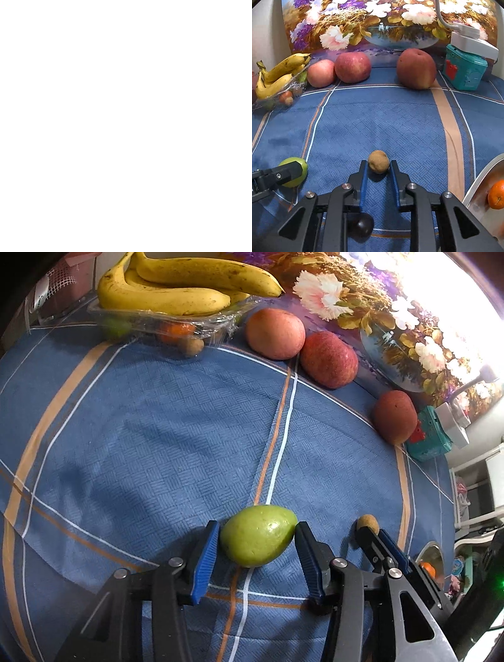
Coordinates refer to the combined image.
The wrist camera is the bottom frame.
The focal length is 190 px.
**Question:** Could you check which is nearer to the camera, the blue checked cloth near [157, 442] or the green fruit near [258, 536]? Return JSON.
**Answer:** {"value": "green fruit"}

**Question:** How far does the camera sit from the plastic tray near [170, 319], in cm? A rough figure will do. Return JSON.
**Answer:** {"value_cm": 12}

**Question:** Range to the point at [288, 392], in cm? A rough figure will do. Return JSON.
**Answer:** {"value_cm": 19}

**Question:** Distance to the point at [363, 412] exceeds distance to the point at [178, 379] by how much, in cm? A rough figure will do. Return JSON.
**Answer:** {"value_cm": 9}

